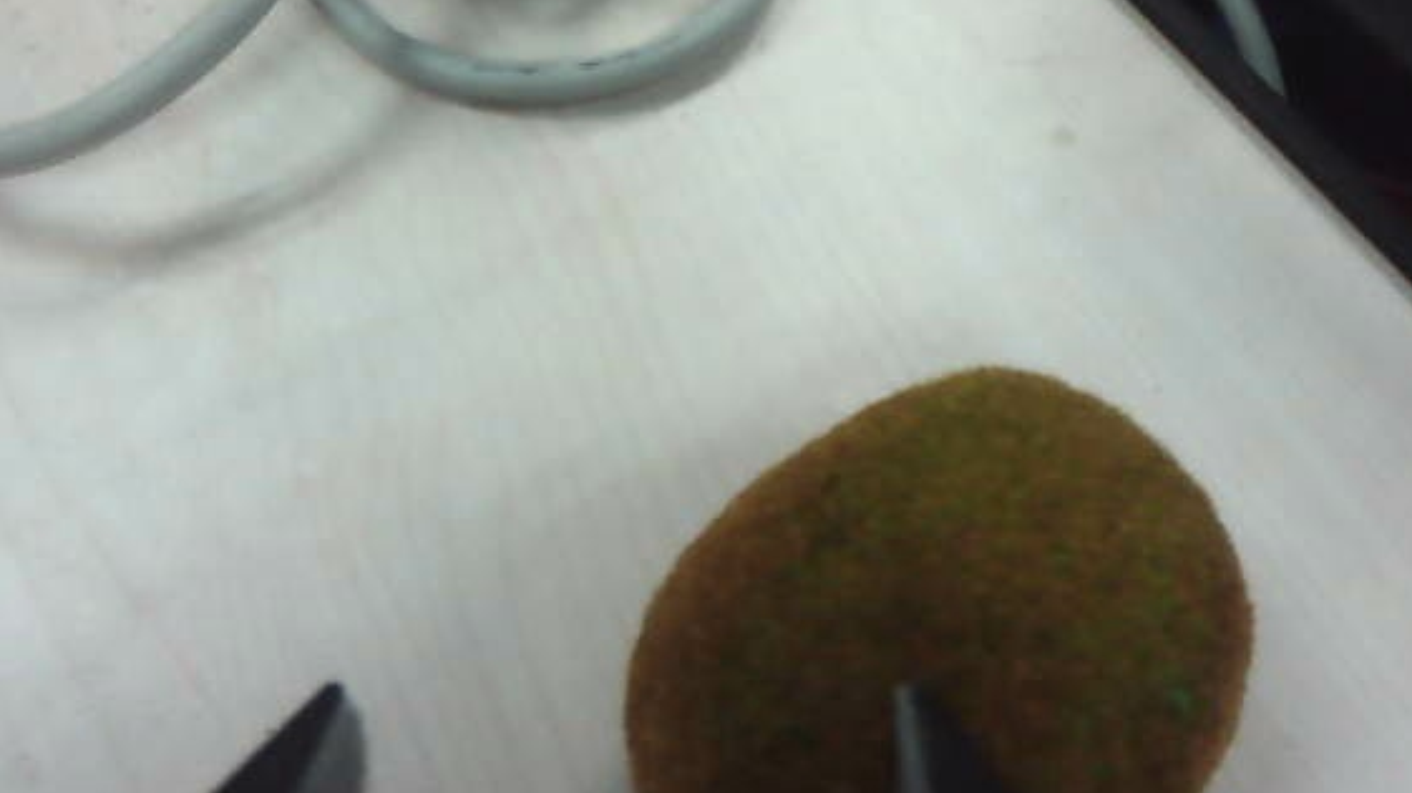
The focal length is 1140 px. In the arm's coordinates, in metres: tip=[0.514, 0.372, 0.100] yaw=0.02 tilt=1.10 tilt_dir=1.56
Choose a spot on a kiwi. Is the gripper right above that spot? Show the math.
Kiwi: pixel (947, 648)
Spot straight below the gripper: (629, 721)
Gap right in the image ~ 0.028 m
Gap up in the image ~ 0.005 m
Image right, in the arm's axes = (cos(yaw), sin(yaw)) = (cos(0.02), sin(0.02)) = (1.000, 0.020)
Image up, in the arm's axes = (-sin(yaw), cos(yaw)) = (-0.020, 1.000)
Move = gap right * image right + gap up * image up = 0.028 * (1.000, 0.020) + 0.005 * (-0.020, 1.000) = (0.028, 0.006) m
Goal = tip + move = (0.514, 0.372) + (0.028, 0.006) = (0.542, 0.378) m
Distance to move = sqrt(0.028**2 + 0.006**2) = 0.029 m
Lined up (within 0.02 m)? 0.029 >= 0.02, so no
